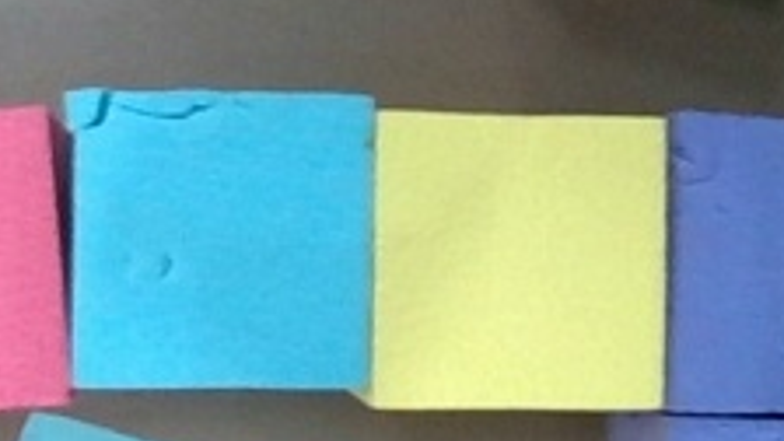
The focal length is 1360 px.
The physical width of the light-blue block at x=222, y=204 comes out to 2.3 inches.
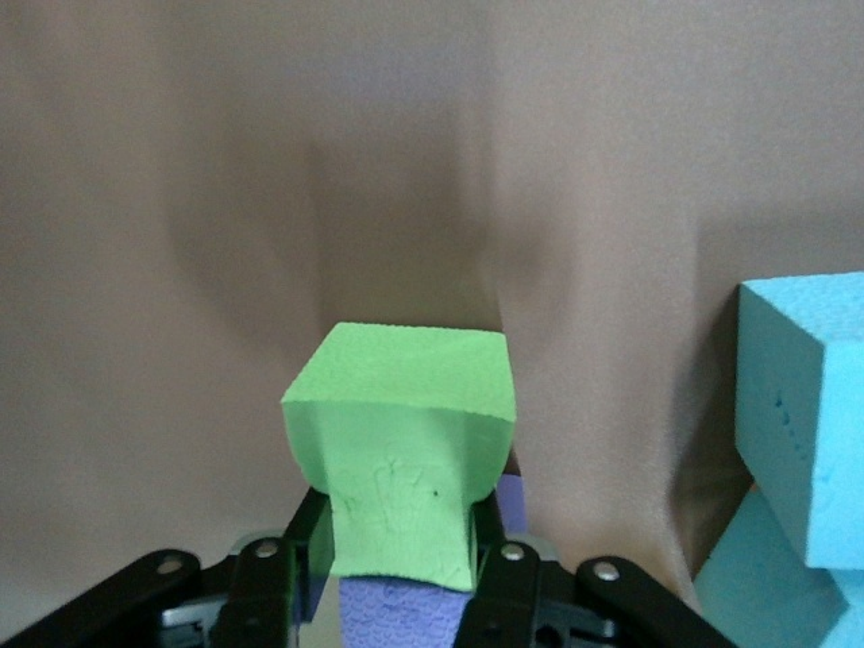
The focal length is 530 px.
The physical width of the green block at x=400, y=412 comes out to 2.2 inches.
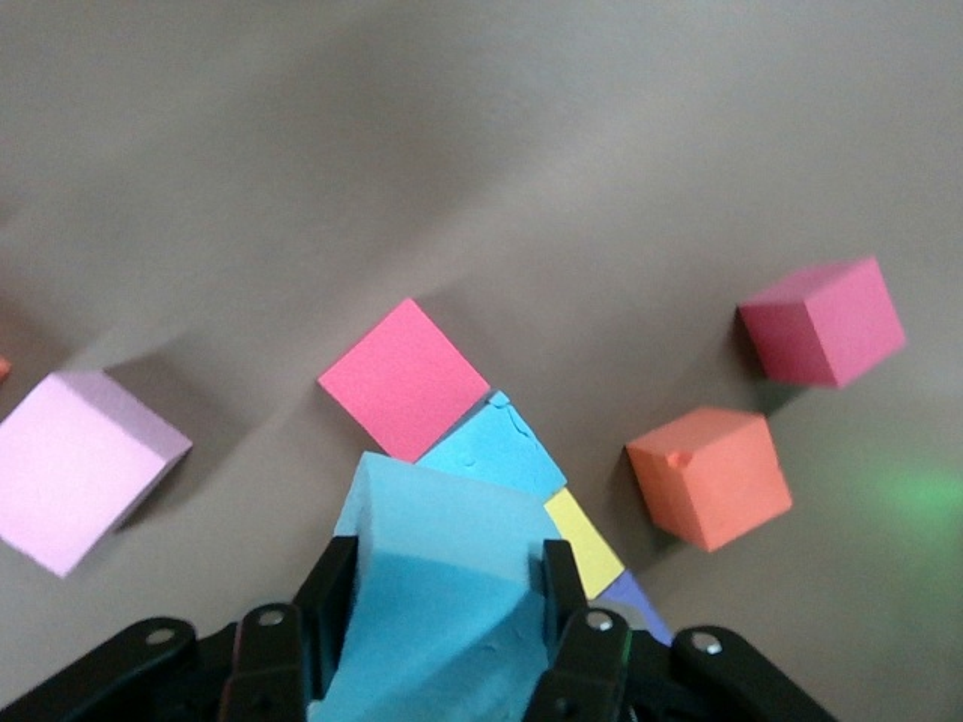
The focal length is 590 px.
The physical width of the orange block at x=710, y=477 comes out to 3.3 inches.
